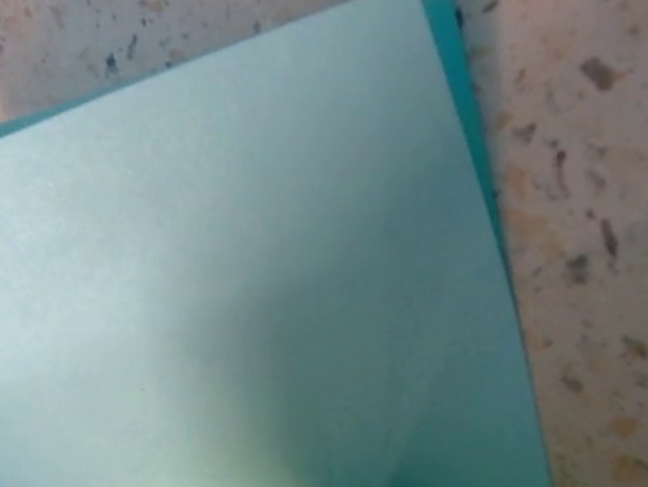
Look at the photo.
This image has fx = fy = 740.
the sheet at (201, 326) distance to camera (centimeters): 8.7
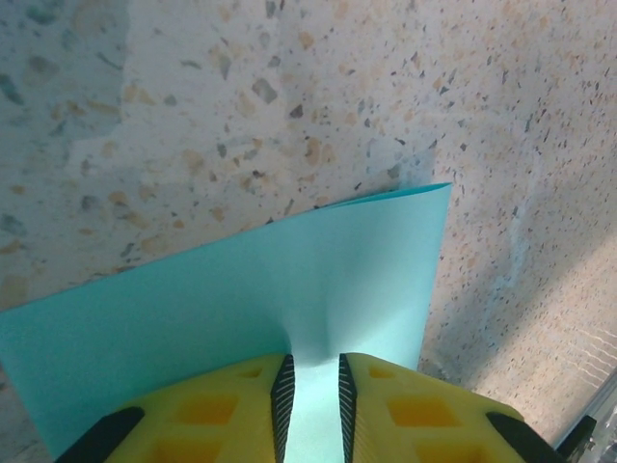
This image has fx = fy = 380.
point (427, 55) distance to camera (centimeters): 8.5
